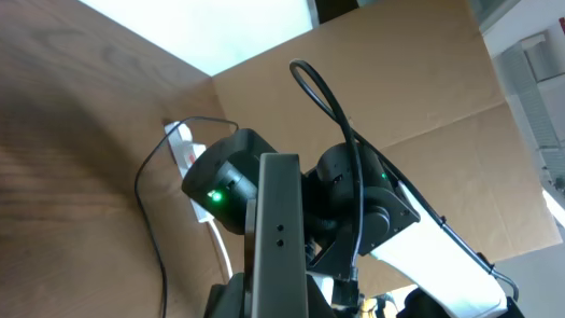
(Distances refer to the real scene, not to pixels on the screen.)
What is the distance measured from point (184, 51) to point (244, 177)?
2.512ft

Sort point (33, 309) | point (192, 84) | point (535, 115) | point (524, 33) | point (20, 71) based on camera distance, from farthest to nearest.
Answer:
point (535, 115), point (524, 33), point (192, 84), point (20, 71), point (33, 309)

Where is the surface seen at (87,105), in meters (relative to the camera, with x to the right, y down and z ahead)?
(-0.283, -0.078, 0.507)

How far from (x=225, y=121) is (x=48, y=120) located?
691 millimetres

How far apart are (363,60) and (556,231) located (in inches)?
27.37

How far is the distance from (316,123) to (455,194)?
442 mm

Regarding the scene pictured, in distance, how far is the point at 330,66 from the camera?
1.05 m

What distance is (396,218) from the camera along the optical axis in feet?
0.79

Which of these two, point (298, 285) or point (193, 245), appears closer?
point (298, 285)

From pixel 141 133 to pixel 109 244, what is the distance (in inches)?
9.27

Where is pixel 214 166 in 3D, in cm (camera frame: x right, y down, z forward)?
(-4.7, 0.5, 24.1)

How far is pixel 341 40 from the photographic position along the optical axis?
1047 mm

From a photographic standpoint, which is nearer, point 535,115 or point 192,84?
point 192,84

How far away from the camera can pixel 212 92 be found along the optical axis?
44.01 inches

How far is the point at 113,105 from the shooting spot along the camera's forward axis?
22.47 inches

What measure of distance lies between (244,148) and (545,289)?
4.15 metres

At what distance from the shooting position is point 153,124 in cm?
67.4

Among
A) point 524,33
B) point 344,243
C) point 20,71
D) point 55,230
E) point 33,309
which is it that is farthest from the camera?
point 524,33

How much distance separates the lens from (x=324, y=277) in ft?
0.60

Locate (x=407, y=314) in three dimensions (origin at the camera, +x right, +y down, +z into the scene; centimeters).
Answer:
(15.6, 19.3, 42.9)

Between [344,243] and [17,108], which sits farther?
[17,108]

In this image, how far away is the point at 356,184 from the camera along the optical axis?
0.773 feet

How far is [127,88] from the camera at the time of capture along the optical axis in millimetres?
631
